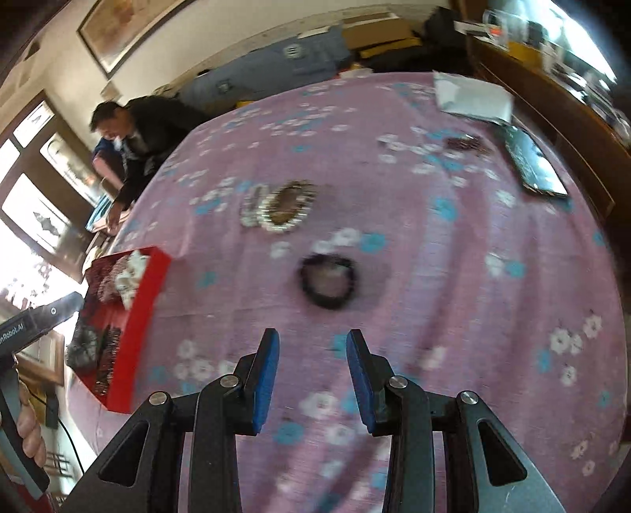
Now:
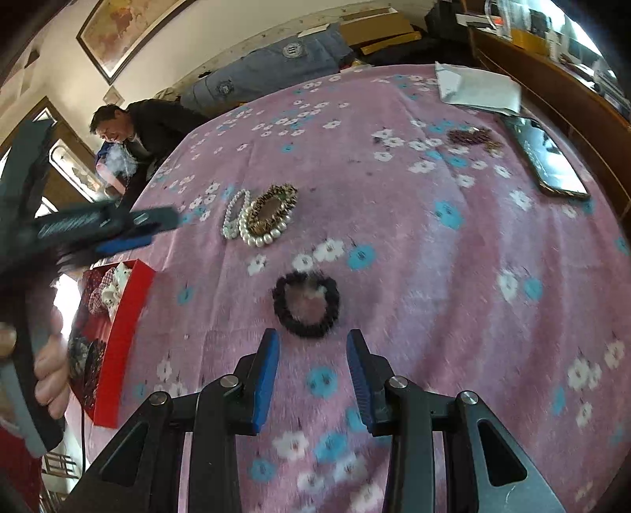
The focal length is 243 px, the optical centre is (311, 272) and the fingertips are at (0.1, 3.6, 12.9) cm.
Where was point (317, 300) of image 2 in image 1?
[336, 278]
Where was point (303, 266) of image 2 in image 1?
[323, 250]
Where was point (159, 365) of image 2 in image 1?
[180, 345]
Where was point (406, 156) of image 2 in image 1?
[408, 159]
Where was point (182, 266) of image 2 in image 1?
[200, 252]
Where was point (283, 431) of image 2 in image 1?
[309, 393]
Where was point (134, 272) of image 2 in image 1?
[152, 258]
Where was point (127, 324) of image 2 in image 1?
[144, 308]
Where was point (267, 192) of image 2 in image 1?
[286, 186]
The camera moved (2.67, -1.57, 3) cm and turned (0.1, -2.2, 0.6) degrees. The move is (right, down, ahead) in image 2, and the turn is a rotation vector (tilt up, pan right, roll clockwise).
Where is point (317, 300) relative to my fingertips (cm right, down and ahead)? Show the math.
Same point in image 1: (336, 278)
Lens distortion: small
Without the rotation = (336, 278) rotated by (-0.1, 2.2, -0.6) degrees = (346, 278)
Shift in x = 346 - 317 = 29 px
Pixels from centre = 346 - 311 = 35 px
Depth = (focal length * move right - pixels from centre * move ahead) / shift = (243 * 2.67 - 35 * 3) / 29 = (648.81 - 105) / 29 = 543.81 / 29 = 18.8 cm
Right of the camera = (x - centre x) * depth / focal length = (317 - 311) * 18.8 / 243 = 0.5 cm
Down from the camera = (y - centre y) * depth / focal length = (300 - 272) * 18.8 / 243 = 2.2 cm
Offset = (right, down, depth) - fingertips = (0.5, 2.2, 18.8) - (0.1, 3.6, 12.9) = (0.4, -1.4, 5.9) cm
Between the fingers? no
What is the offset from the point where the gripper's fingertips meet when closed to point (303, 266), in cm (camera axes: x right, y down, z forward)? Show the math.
Same point in image 1: (323, 250)
Lens distortion: small
Without the rotation = (323, 250) rotated by (-0.1, 2.2, -0.6) degrees = (332, 250)
Shift in x = 332 - 303 = 29 px
Pixels from centre = 332 - 311 = 21 px
Depth = (focal length * move right - pixels from centre * move ahead) / shift = (243 * 2.67 - 21 * 3) / 29 = (648.81 - 63) / 29 = 585.81 / 29 = 20.2 cm
Right of the camera = (x - centre x) * depth / focal length = (303 - 311) * 20.2 / 243 = -0.7 cm
Down from the camera = (y - centre y) * depth / focal length = (266 - 272) * 20.2 / 243 = -0.5 cm
Offset = (right, down, depth) - fingertips = (-0.7, -0.5, 20.2) - (0.1, 3.6, 12.9) = (-0.8, -4.1, 7.3) cm
Between the fingers? no
